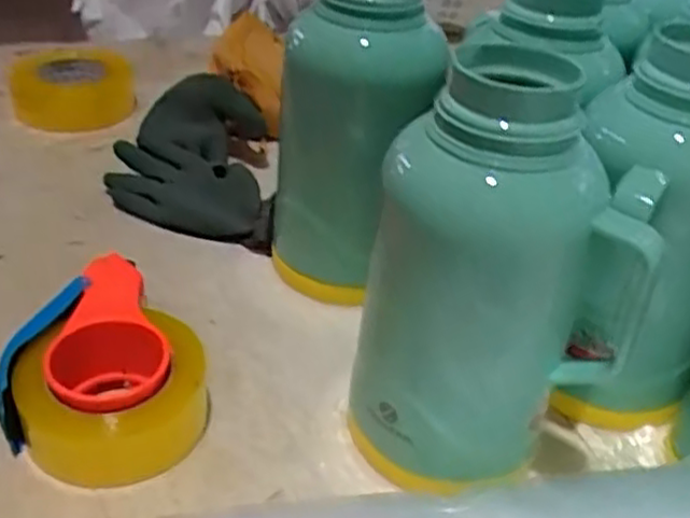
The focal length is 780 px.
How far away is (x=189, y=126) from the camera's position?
0.859 metres

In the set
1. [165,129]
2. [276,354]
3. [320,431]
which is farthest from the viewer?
[165,129]

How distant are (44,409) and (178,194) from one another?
31.6 centimetres

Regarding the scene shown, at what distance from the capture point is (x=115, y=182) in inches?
30.50

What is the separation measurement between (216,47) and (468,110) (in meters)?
0.689

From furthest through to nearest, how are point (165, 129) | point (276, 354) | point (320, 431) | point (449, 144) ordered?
point (165, 129) → point (276, 354) → point (320, 431) → point (449, 144)

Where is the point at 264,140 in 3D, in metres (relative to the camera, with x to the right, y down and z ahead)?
(-0.089, -0.130, 0.854)

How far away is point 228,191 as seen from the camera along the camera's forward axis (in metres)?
0.768

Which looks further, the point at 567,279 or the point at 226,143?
the point at 226,143

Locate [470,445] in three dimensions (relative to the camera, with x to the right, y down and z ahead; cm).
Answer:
(7.9, 11.6, 48.5)

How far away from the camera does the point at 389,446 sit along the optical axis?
20.11 inches

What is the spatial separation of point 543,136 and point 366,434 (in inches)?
9.20

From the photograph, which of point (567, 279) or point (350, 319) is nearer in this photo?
point (567, 279)

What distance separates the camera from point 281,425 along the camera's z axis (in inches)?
21.32

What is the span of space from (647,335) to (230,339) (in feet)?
0.996

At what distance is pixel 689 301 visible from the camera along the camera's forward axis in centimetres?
52.0

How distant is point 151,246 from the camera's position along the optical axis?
0.723 metres

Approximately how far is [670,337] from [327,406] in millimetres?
239

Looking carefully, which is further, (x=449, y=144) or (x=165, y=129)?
(x=165, y=129)

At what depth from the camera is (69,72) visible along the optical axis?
0.982 meters

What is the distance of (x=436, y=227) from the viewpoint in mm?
453

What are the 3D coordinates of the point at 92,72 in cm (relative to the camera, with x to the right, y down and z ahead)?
(-31.1, -22.9, 95.4)

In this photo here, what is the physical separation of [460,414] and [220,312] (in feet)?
0.748
